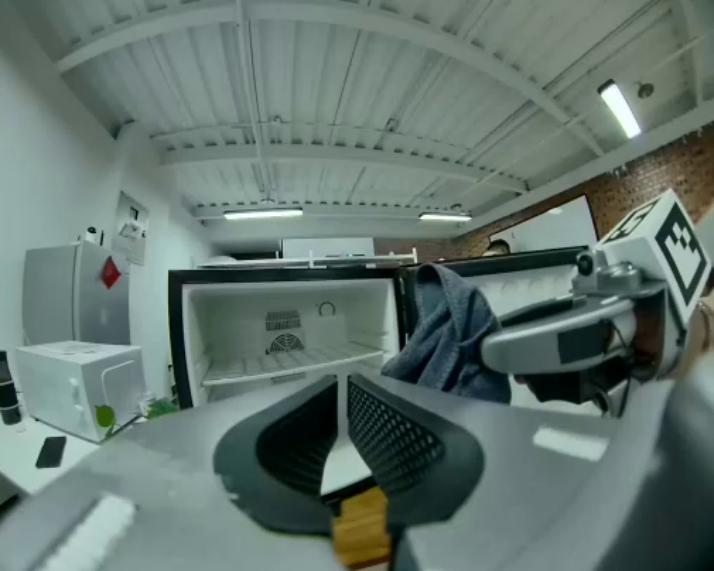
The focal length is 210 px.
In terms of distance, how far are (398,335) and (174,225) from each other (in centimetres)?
334.5

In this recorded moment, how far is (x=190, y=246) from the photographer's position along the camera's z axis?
294.0cm

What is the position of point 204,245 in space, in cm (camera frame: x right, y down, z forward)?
(-296.2, -74.7, 351.0)

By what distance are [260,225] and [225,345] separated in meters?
3.825

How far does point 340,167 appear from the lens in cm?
261.6

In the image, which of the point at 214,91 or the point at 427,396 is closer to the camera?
the point at 427,396

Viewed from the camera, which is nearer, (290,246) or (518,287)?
(518,287)

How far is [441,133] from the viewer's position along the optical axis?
6.737 feet

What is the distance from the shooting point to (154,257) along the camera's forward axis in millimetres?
1806

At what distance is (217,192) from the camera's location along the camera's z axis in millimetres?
2826

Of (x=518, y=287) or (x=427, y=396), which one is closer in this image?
(x=427, y=396)

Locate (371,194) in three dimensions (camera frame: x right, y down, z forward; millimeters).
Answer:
(261, -1577, 3493)

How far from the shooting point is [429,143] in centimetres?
224.4

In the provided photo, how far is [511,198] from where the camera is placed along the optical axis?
353.5 cm

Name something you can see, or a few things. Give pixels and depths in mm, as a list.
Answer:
- fridge (291,325): 537 mm
- cloth (453,342): 132 mm

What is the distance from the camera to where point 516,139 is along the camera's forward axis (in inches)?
79.78

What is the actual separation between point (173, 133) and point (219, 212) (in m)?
1.929

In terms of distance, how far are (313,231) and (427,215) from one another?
2.129m
